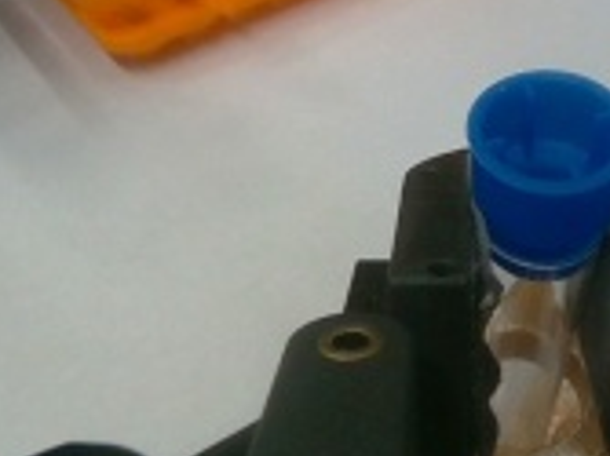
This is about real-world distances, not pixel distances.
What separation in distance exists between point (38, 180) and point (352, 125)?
11.7 centimetres

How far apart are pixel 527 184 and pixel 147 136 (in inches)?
10.54

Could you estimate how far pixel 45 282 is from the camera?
0.279m

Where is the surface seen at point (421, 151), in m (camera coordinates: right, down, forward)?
(0.044, -0.029, 0.296)

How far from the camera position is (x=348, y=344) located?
0.239 feet

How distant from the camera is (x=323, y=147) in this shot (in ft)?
1.001

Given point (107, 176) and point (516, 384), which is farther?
point (107, 176)

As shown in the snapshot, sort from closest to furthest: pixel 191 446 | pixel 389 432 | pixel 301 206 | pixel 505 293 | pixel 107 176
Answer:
pixel 389 432
pixel 505 293
pixel 191 446
pixel 301 206
pixel 107 176

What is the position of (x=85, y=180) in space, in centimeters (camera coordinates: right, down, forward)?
(-7.8, -1.8, 31.0)

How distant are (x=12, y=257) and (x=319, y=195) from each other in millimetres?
104

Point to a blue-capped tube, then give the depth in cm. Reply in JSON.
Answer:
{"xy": [549, 187], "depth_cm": 6.9}

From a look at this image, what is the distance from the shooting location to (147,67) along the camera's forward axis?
0.355 metres

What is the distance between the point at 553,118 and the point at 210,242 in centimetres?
21.6

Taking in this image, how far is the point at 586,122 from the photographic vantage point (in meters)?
0.071

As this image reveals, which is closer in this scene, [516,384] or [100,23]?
[516,384]

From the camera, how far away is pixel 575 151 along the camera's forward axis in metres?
0.073

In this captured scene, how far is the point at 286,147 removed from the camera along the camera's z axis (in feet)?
1.010

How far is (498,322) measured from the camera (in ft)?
0.283
